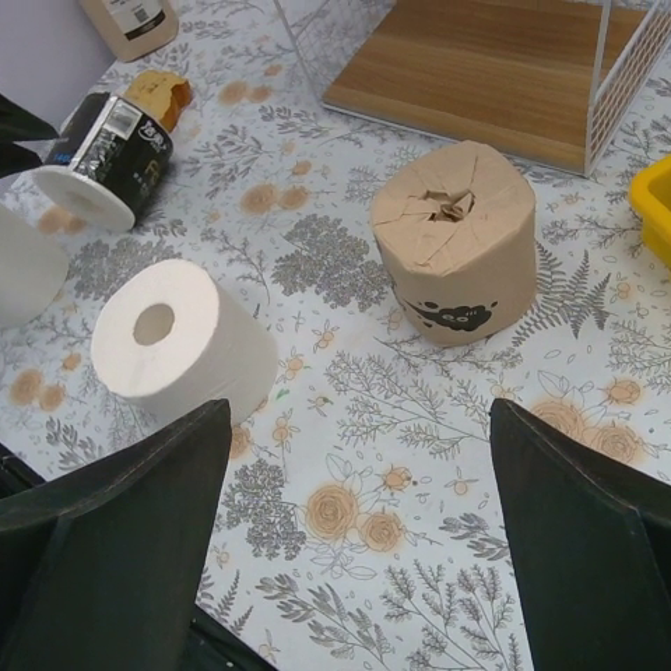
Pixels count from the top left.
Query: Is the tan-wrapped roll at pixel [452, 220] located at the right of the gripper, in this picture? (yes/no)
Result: Yes.
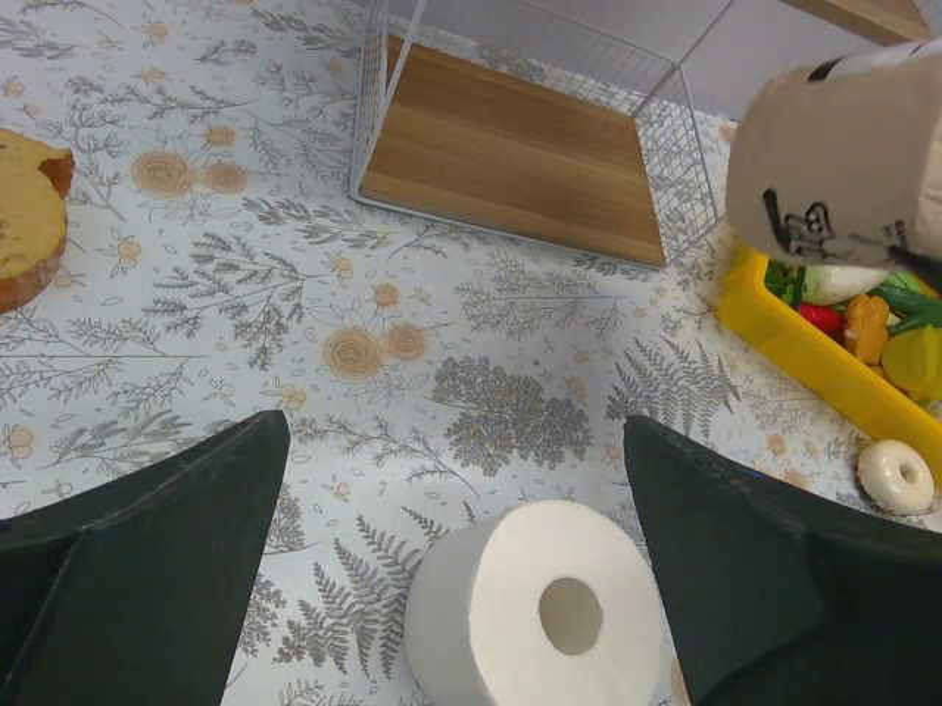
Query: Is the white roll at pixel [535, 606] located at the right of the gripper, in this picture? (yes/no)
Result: Yes.
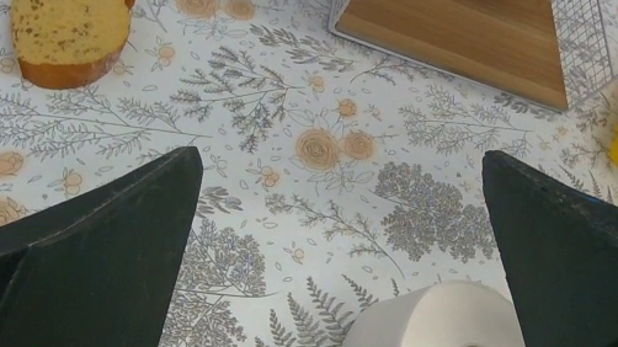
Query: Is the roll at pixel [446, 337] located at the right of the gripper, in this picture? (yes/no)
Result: Yes.
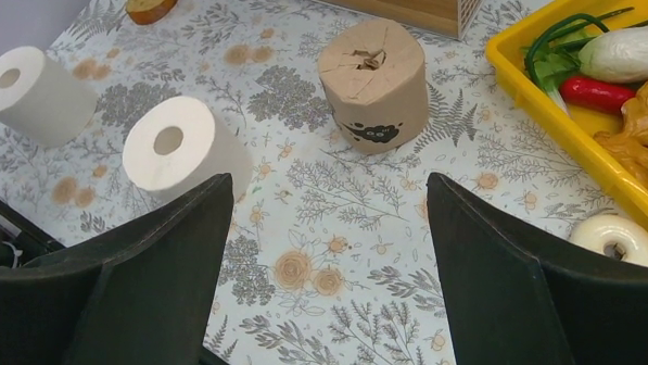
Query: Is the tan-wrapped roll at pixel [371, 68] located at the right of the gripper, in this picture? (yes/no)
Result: Yes.
